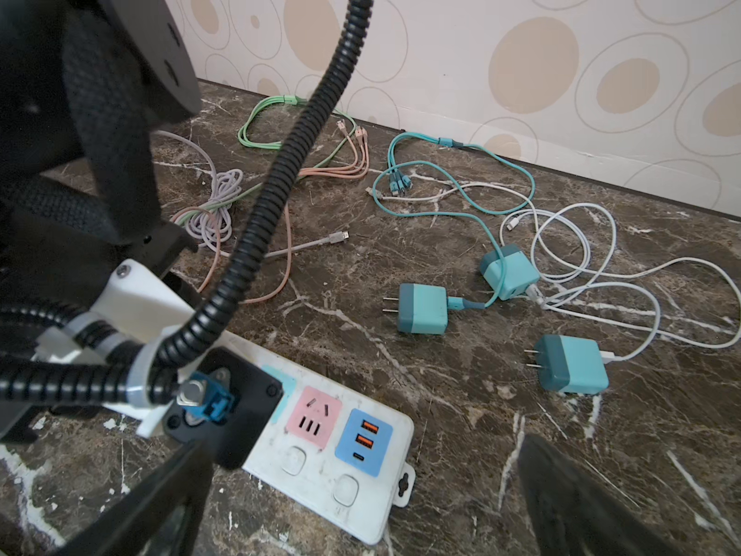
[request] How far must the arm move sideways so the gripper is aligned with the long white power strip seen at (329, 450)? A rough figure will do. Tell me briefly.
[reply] 23 mm left, approximately.
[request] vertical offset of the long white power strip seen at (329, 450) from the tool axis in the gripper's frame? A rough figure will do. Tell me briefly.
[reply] You'd move 122 mm down.
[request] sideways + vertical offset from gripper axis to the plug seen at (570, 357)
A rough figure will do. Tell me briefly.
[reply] Move 176 mm right and 89 mm down.
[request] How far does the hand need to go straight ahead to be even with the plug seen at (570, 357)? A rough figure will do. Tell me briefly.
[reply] It's 141 mm.
